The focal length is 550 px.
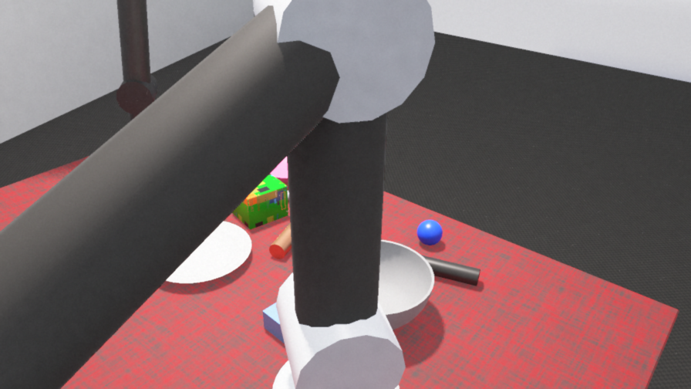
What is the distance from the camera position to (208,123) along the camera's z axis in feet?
0.992

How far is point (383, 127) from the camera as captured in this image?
413 mm

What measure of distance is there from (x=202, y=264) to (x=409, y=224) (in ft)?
1.115

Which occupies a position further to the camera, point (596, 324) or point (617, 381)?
point (596, 324)

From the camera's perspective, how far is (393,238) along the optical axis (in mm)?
884

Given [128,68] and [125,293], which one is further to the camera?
[128,68]

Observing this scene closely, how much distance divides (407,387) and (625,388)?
0.252 metres

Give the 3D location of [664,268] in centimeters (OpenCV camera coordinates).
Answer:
(133.7, 31.2, 230.4)

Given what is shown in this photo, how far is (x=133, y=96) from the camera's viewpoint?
1.041m

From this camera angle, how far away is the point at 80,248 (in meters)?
0.267

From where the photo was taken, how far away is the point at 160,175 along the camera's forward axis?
0.288 m

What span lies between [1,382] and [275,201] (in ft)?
2.173

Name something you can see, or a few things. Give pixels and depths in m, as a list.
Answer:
- ball [429,232]: 0.844 m
- box [264,204]: 0.893 m

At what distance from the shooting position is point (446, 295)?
766 mm

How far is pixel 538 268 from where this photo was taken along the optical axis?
0.823 metres

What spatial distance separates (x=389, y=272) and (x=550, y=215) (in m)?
2.093

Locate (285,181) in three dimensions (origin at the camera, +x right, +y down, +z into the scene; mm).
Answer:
(-110, -23, 1010)

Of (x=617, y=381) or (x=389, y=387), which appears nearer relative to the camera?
(x=389, y=387)
